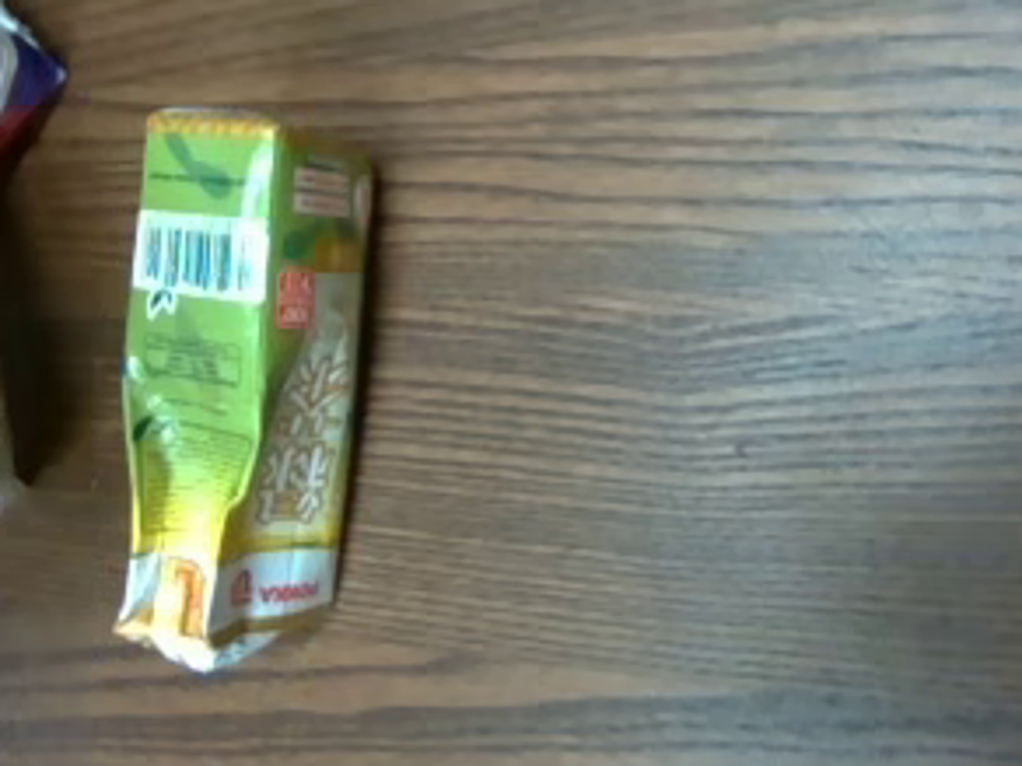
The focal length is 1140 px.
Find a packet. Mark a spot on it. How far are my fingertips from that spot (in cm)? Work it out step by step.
Where the fingertips would meet: at (526, 698), depth ≈ 9.5 cm
Packet: at (253, 194), depth ≈ 27.1 cm
Ahead = object depth - fingertip depth = 27.1 - 9.5 = 17.6 cm
Right of the fingertips ≈ -6.5 cm
Down from the fingertips ≈ -5.6 cm
Distance = sqrt(ahead^2 + right^2 + down^2) = sqrt(17.6^2 + (-6.5)^2 + (-5.6)^2) = 19.6 cm
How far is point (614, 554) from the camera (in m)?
0.29
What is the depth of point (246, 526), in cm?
28.9
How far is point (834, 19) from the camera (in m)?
0.28
